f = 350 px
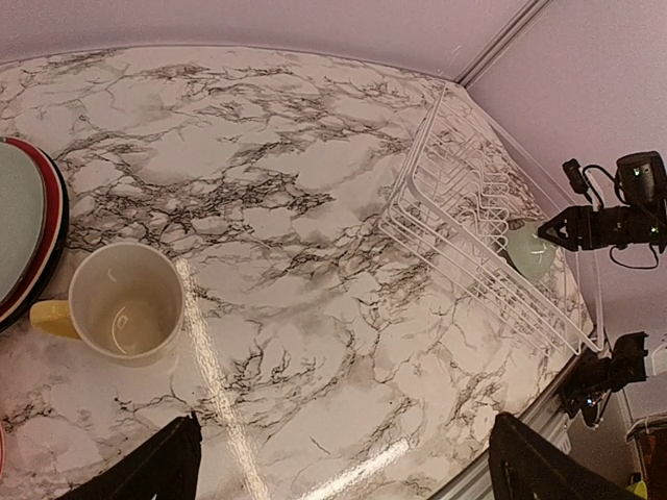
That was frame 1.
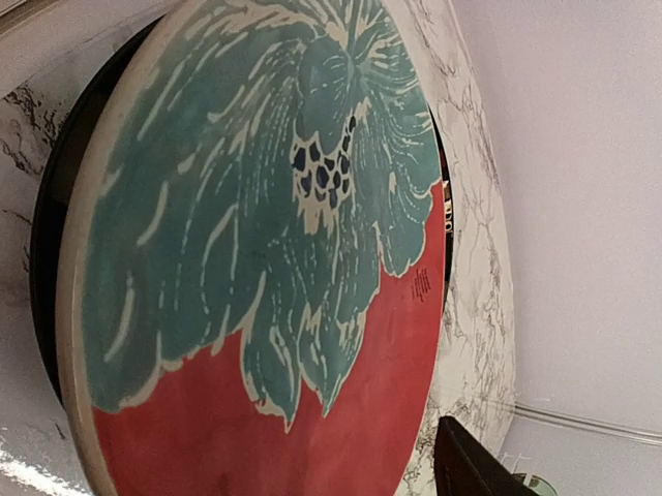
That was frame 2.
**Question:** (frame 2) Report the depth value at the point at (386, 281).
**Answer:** 18.1 centimeters

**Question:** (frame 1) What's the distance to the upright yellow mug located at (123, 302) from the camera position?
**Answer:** 26.7 centimeters

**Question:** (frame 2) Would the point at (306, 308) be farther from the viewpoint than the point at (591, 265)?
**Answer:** no

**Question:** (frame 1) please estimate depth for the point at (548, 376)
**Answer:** 50.6 centimeters

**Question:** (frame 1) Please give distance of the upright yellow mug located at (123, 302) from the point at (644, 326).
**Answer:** 93.5 centimeters

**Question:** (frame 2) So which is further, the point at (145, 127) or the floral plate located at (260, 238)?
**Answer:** the floral plate located at (260, 238)

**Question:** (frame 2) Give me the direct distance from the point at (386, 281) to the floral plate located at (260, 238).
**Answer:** 8.2 centimeters

